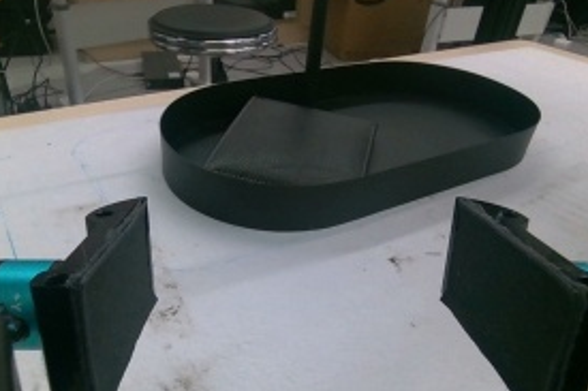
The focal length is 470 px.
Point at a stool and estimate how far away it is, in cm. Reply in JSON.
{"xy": [210, 30], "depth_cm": 107.4}
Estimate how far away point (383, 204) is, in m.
0.28
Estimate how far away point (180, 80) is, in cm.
218.2
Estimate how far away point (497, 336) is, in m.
0.09
